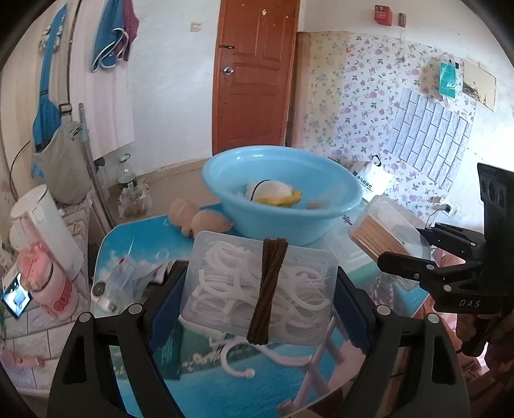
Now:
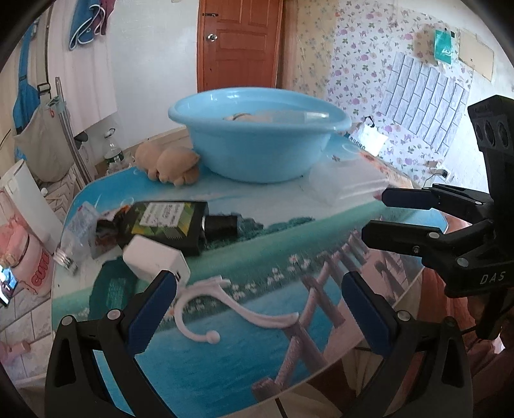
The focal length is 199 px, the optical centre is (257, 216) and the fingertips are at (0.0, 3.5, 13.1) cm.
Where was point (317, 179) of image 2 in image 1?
[331, 244]
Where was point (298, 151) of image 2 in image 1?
[316, 226]
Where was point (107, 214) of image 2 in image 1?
[155, 274]
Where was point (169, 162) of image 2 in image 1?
[206, 227]
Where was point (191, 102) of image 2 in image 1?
[221, 164]
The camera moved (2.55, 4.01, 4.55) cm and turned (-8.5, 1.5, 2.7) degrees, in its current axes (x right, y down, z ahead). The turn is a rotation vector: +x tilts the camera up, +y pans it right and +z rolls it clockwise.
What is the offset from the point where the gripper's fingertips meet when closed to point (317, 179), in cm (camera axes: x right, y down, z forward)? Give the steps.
Same point in image 1: (331, 244)
Lens distortion: too large to triangulate
Estimated depth ≈ 23.0 cm
Right of the camera ≈ 7.3 cm
Down from the camera ≈ -4.4 cm
From the fingertips = (right, down, depth) - fingertips = (7.3, -4.4, 23.0) - (0.0, 3.5, 13.1) = (7.3, -7.9, 9.9) cm
If I closed now, would that point be between the fingertips? no
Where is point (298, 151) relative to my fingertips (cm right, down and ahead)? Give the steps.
Same point in image 1: (316, 226)
Lens distortion: too large to triangulate
Estimated depth ≈ 19.6 cm
Right of the camera ≈ 4.3 cm
Down from the camera ≈ -6.7 cm
From the fingertips = (right, down, depth) - fingertips = (4.3, -6.7, 19.6) - (0.0, 3.5, 13.1) = (4.3, -10.2, 6.5) cm
If I closed now, would that point be between the fingertips? no
